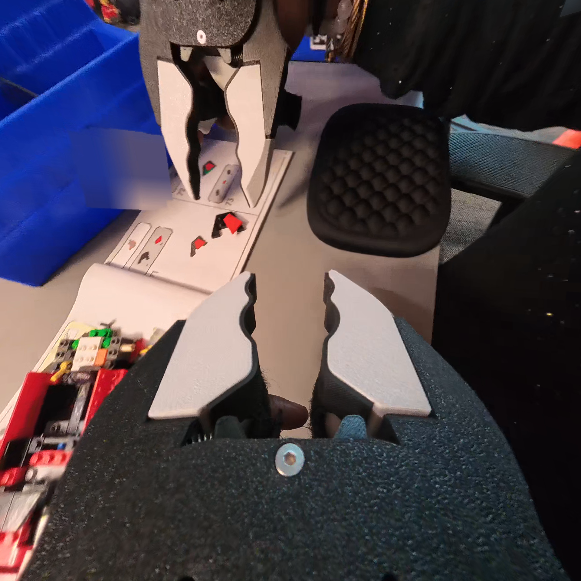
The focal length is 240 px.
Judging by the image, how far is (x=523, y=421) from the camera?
152 millimetres

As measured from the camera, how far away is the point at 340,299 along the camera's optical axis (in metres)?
0.103

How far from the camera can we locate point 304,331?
0.192m

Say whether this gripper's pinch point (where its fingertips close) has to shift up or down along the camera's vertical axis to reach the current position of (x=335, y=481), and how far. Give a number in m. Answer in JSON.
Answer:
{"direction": "down", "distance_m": 0.045}

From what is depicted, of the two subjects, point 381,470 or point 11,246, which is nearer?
point 381,470

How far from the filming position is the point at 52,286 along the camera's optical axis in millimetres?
223

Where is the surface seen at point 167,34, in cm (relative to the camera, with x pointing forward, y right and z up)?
(15.7, -7.9, 16.5)

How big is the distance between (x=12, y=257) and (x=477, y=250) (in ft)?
1.255

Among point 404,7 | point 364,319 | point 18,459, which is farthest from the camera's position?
point 404,7

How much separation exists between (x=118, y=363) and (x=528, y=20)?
383mm

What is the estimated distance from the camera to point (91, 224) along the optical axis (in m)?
0.232

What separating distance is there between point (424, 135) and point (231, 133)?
0.212 meters

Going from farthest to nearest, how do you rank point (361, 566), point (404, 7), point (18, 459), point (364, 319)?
1. point (404, 7)
2. point (18, 459)
3. point (364, 319)
4. point (361, 566)

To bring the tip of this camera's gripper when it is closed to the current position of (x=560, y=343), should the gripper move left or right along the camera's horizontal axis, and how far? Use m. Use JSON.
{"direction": "right", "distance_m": 0.171}

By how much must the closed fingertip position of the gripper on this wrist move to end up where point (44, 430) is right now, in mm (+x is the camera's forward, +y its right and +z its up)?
(22, -167, -104)

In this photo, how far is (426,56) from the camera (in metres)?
0.193

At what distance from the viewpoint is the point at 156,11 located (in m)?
0.153

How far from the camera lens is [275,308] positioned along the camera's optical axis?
7.91 inches

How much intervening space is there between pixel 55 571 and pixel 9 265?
252mm

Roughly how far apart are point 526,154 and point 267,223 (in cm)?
32.0

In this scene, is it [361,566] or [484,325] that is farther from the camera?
[484,325]

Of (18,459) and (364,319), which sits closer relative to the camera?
(364,319)

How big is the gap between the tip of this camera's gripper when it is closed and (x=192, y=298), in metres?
0.097

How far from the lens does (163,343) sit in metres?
0.083

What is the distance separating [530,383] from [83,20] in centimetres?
56.2

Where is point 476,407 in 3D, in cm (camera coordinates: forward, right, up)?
(6.3, 4.8, -3.0)

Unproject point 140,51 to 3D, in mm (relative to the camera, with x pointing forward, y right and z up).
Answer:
(168, -104, 165)
